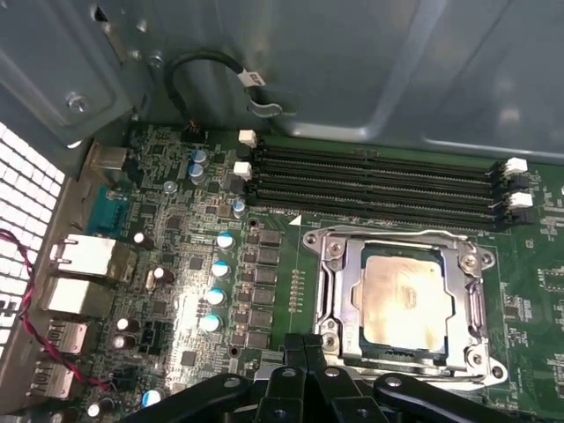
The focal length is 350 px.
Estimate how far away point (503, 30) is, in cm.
13.1
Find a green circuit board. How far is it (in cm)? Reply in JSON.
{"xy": [185, 220], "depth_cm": 19.1}
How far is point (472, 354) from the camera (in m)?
0.163
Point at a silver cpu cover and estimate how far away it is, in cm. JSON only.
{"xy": [400, 294], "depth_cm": 17.1}
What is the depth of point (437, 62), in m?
0.149
